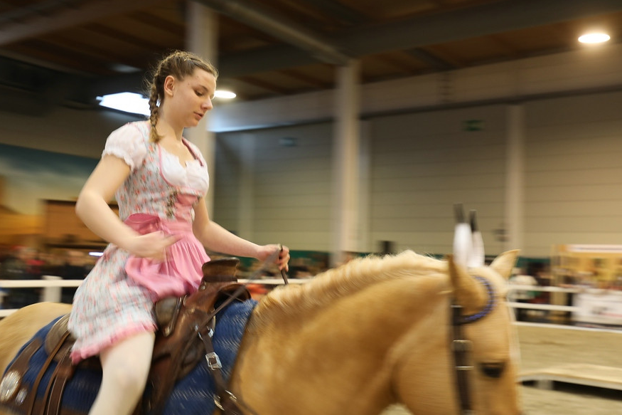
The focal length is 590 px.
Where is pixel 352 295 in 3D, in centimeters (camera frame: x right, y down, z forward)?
(11, 23, 153)

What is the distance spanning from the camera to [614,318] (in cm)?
1062

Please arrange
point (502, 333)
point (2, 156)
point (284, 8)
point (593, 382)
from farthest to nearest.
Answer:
point (2, 156)
point (284, 8)
point (593, 382)
point (502, 333)

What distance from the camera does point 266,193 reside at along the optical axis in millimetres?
18959

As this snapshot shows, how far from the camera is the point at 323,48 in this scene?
11.8 m

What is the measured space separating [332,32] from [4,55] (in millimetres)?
8152

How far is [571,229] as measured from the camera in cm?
1338

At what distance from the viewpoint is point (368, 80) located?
16.4 metres

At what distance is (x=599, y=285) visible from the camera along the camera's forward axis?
38.2 feet

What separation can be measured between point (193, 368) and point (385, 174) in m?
15.2

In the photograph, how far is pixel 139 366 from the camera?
1.49 m

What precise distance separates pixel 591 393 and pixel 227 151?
51.5 ft

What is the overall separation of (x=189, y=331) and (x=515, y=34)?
12607mm

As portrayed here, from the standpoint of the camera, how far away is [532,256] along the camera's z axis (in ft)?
45.4

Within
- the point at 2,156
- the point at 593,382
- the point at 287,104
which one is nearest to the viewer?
the point at 593,382

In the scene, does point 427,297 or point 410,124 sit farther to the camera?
point 410,124

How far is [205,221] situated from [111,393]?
71 cm

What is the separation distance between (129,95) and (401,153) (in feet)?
25.0

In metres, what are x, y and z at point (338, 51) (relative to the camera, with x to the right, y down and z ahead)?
(0.56, -3.19, 12.18)

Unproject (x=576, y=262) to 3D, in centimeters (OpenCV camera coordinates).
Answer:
(559, 116, 1235)

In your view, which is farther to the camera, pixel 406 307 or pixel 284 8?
pixel 284 8

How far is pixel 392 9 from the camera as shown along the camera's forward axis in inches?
448

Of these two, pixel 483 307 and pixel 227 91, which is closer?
pixel 483 307
